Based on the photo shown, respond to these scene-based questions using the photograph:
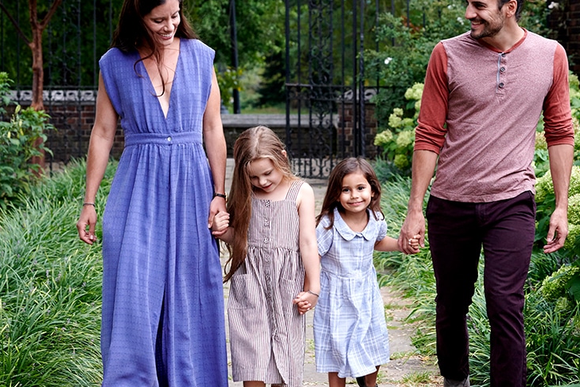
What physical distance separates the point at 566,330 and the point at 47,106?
10040 mm

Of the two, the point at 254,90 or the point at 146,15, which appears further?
the point at 254,90

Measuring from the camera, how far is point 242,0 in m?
20.1

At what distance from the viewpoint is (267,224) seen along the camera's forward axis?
4082 mm

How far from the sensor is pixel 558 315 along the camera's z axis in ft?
16.7

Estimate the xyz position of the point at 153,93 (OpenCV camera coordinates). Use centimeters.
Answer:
(-51, -37, 397)

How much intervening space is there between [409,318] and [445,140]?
6.83ft

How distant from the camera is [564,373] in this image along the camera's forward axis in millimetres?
4762

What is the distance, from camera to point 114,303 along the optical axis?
155 inches

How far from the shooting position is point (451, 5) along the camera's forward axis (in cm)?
1156

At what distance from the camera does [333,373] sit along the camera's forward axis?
420 cm

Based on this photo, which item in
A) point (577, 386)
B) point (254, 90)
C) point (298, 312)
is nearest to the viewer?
point (577, 386)

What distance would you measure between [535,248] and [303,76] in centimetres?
2930

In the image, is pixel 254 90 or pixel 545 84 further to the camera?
pixel 254 90

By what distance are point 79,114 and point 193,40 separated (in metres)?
8.46

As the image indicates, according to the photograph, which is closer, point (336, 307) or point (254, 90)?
point (336, 307)

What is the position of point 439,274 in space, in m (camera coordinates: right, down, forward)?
(0.59, 0.32, 4.24)

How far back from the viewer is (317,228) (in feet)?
14.1

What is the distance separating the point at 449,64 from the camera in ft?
13.2

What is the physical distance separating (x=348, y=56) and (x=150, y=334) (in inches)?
876

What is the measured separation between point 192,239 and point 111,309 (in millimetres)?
392

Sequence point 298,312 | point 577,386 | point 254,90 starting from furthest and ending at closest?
point 254,90
point 298,312
point 577,386

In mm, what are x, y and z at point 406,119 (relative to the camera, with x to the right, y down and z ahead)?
(1099, -696, 10112)
